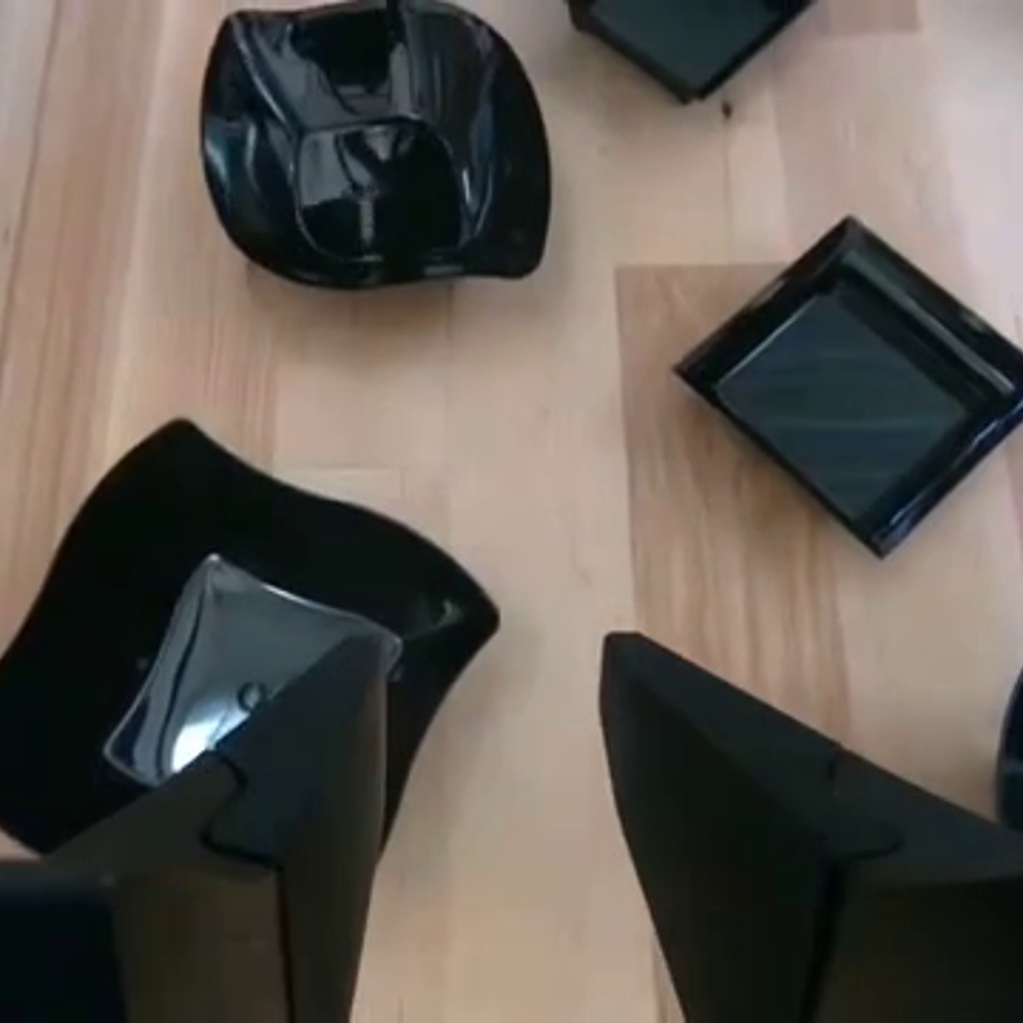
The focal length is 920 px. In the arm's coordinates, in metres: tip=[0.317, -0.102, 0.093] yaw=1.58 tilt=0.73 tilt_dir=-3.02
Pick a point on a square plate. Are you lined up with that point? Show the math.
Square plate: at (859, 373)
Where the gripper would land if lowered straight down: (508, 775)
Gap right in the picture ≈ 0.087 m
Gap up in the picture ≈ 0.090 m
Picture right, in the arm's axes = (cos(yaw), sin(yaw)) = (cos(1.58), sin(1.58)) = (-0.009, 1.000)
Picture up, in the arm's axes = (-sin(yaw), cos(yaw)) = (-1.000, -0.009)
Move = gap right * picture right + gap up * picture up = 0.087 * (-0.009, 1.000) + 0.090 * (-1.000, -0.009) = (-0.091, 0.086) m
New position = tip + move = (0.317, -0.102) + (-0.091, 0.086) = (0.226, -0.016) m
Length of the move = sqrt((-0.091)^2 + 0.086^2) = 0.125 m
Lined up (within 0.02 m)? 0.125 >= 0.02, so no
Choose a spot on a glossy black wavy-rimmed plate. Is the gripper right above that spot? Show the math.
Glossy black wavy-rimmed plate: at (373, 137)
Where the gripper would land if lowered straight down: (508, 775)
Gap right in the picture ≈ -0.027 m
Gap up in the picture ≈ 0.144 m
Picture right, in the arm's axes = (cos(yaw), sin(yaw)) = (cos(1.58), sin(1.58)) = (-0.009, 1.000)
Picture up, in the arm's axes = (-sin(yaw), cos(yaw)) = (-1.000, -0.009)
Move = gap right * picture right + gap up * picture up = -0.027 * (-0.009, 1.000) + 0.144 * (-1.000, -0.009) = (-0.144, -0.028) m
New position = tip + move = (0.317, -0.102) + (-0.144, -0.028) = (0.173, -0.130) m
Length of the move = sqrt((-0.144)^2 + (-0.028)^2) = 0.147 m
Lined up (within 0.02 m)? 0.147 >= 0.02, so no
